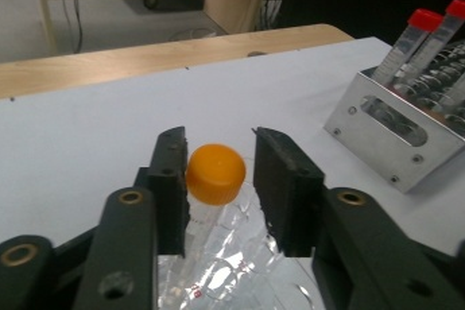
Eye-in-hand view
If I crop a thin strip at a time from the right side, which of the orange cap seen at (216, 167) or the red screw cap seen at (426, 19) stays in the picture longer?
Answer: The orange cap
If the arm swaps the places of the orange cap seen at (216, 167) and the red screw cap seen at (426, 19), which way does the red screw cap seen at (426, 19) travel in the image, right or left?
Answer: Left
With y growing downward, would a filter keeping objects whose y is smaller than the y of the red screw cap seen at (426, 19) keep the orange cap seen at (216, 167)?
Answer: No
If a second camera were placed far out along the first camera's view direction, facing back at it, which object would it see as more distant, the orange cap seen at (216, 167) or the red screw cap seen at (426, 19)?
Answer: The orange cap
